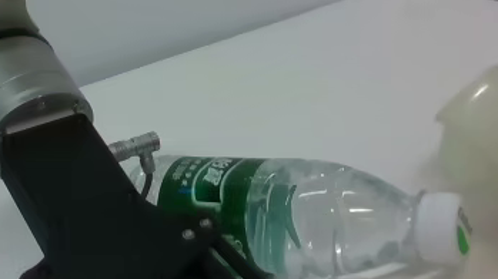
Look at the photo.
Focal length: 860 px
From the camera's view, the space between the bottle at column 311, row 221 and the white cap at column 441, row 228 lies on which side of the white cap at column 441, row 228, right or left? Left
If the picture were rotated 90 degrees clockwise, would the white cap at column 441, row 228 appear below or above the bottle at column 311, row 221? Below
